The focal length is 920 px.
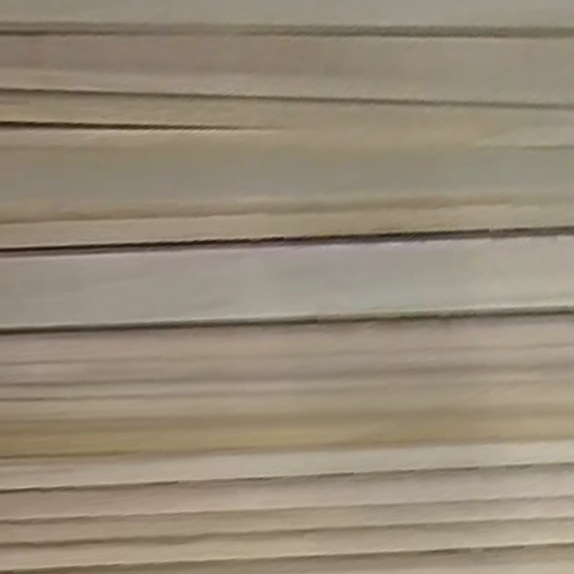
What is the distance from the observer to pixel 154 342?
12.59 inches

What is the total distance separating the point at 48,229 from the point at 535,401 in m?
0.183

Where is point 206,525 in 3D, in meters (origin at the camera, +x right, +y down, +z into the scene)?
(-0.026, 0.078, 0.294)

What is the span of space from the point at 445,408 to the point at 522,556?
0.057 meters

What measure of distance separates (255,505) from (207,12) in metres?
0.252

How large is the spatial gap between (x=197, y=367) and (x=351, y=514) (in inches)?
2.88

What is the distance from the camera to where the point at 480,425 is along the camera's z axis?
1.079 feet

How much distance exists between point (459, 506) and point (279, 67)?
0.228 m

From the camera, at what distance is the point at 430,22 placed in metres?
0.470

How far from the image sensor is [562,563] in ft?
1.008

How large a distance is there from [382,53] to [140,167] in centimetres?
14.7

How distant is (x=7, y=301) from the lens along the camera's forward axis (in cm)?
31.4

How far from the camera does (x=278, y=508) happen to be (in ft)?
0.983

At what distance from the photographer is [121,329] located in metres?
0.318

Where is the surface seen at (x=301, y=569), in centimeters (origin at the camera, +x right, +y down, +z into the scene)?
(0.5, 9.2, 29.3)

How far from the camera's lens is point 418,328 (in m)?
0.333

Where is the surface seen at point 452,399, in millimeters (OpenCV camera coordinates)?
(57, 40, 332)

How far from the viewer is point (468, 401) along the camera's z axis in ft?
1.089
